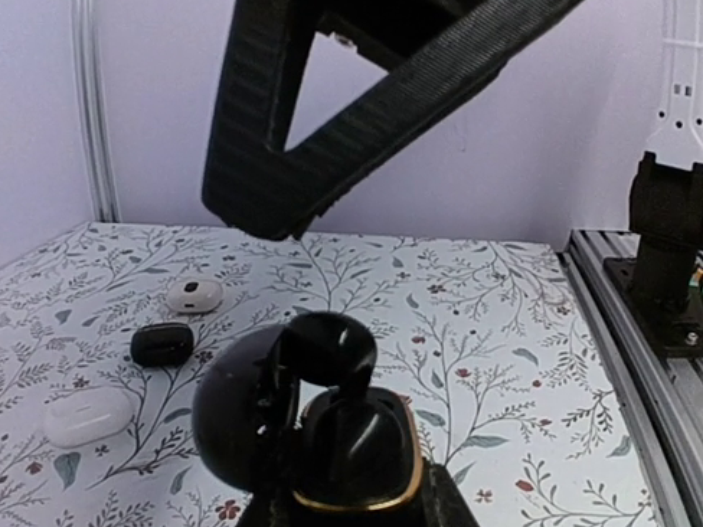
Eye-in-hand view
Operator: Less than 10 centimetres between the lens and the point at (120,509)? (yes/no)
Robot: No.
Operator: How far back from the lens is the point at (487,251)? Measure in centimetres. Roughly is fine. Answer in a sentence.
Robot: The distance between the lens and the point at (487,251) is 58 centimetres.
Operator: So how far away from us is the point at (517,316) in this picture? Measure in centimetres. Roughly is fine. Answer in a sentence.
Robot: Along the camera's viewing axis, the point at (517,316) is 44 centimetres out.
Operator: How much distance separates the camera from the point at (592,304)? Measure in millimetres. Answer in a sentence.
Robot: Relative to the camera, the point at (592,304) sits at a depth of 478 millimetres.
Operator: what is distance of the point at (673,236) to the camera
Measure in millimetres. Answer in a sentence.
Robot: In this image, the depth of the point at (673,236) is roughly 374 millimetres.
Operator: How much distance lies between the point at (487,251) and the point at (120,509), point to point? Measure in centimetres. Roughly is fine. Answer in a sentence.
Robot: Taking depth into account, the point at (487,251) and the point at (120,509) are 48 centimetres apart.
